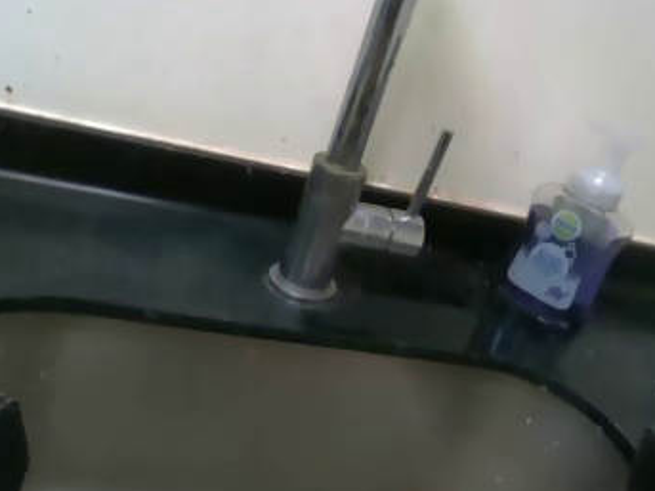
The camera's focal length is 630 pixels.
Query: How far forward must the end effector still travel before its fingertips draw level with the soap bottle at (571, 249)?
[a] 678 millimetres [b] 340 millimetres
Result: b
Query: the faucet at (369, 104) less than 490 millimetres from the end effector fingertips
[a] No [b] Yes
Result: b
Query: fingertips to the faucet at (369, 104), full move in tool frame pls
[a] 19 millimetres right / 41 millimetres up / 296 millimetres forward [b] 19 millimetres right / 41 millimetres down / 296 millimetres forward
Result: b
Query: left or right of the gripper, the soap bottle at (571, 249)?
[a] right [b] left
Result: a
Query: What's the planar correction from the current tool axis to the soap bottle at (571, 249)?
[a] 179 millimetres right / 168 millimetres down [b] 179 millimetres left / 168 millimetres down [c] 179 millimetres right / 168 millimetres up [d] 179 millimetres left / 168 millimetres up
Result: a
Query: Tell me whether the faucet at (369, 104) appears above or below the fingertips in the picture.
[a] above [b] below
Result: a
